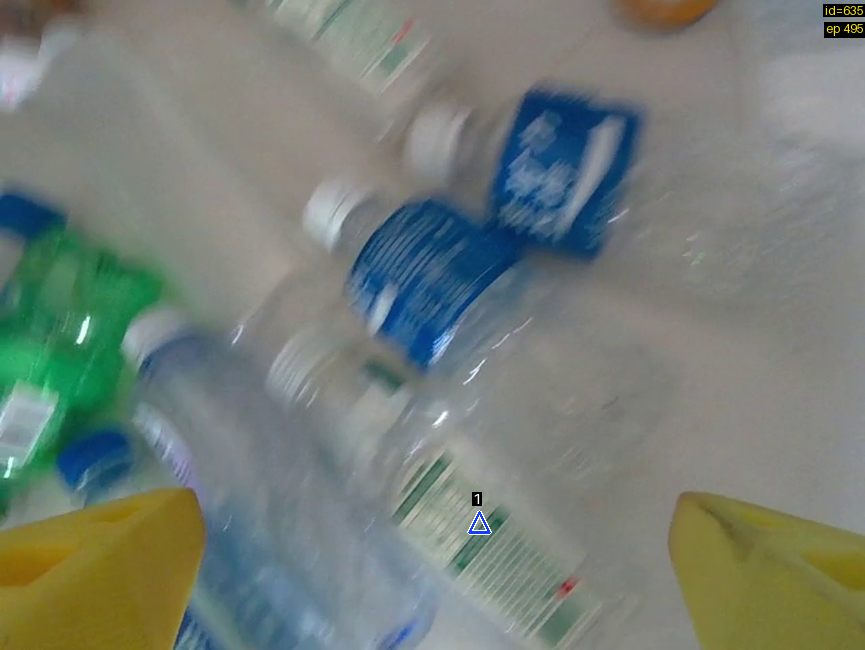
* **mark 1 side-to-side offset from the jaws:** Right by 1.5 cm
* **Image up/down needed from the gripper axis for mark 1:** Down
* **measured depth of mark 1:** 18.8 cm
